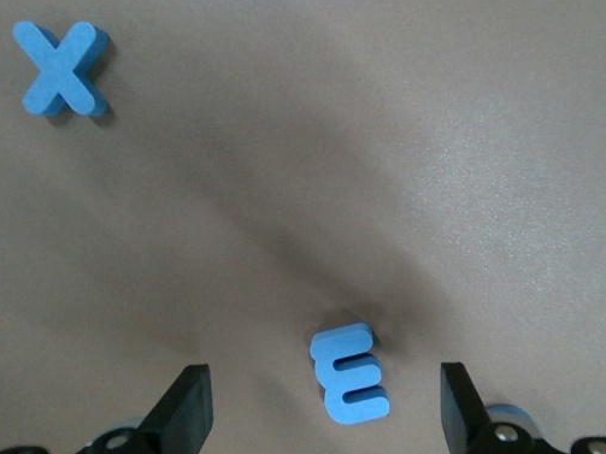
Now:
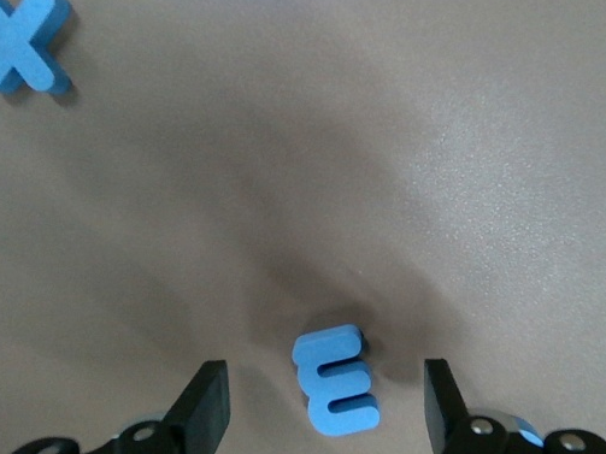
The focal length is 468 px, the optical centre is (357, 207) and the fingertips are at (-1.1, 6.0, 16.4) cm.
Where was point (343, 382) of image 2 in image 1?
[356, 375]
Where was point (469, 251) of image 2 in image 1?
[469, 255]
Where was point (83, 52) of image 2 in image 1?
[120, 78]
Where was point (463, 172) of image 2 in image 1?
[463, 184]
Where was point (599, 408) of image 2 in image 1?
[589, 398]
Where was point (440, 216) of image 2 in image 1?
[443, 223]
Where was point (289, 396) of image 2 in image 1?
[306, 388]
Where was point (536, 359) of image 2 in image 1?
[532, 353]
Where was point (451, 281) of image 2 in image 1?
[453, 282]
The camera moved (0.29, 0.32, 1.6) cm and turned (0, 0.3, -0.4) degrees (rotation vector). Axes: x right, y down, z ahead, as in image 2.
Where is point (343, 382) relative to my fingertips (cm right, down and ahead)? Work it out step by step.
In image 1: (356, 375)
Lens distortion: small
Corrected for the turn = (356, 375) rotated by (0, -0.3, 0.4) degrees = (352, 375)
Disparity in x = 352 - 343 = 9 px, too small to triangulate
Estimated depth: about 15.5 cm
Right of the camera = (x - centre x) * depth / focal length = (343 - 357) * 15.5 / 468 = -0.5 cm
Down from the camera = (y - centre y) * depth / focal length = (382 - 207) * 15.5 / 468 = 5.8 cm
From the fingertips = (right, down, depth) - fingertips = (-0.5, 5.8, 15.5) - (-1.1, 6.0, 16.4) = (0.6, -0.2, -0.9) cm
Would the fingertips close on that exact spot? yes
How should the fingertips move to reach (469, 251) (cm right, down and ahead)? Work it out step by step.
In image 1: (469, 255)
Lens distortion: small
Corrected for the turn = (469, 255) rotated by (0, -0.3, 0.4) degrees = (466, 256)
Disparity in y = 256 - 251 = 5 px, too small to triangulate
Estimated depth: about 15.5 cm
Right of the camera = (x - centre x) * depth / focal length = (469 - 357) * 15.5 / 468 = 3.7 cm
Down from the camera = (y - centre y) * depth / focal length = (251 - 207) * 15.5 / 468 = 1.5 cm
From the fingertips = (right, down, depth) - fingertips = (3.7, 1.5, 15.5) - (-1.1, 6.0, 16.4) = (4.8, -4.5, -0.9) cm
Would the fingertips close on that exact spot? no
